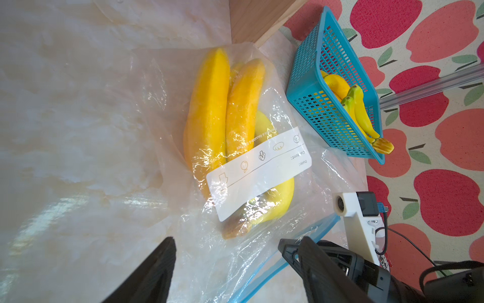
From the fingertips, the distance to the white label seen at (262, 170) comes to 95mm.
